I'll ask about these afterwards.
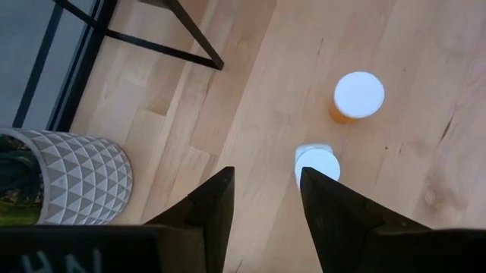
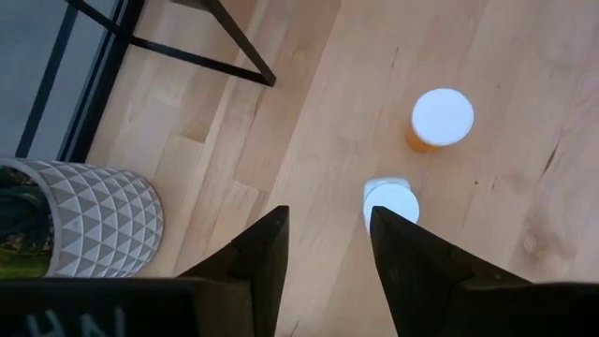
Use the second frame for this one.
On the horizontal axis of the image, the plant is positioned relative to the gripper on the left.
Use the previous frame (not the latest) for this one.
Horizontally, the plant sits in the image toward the left.
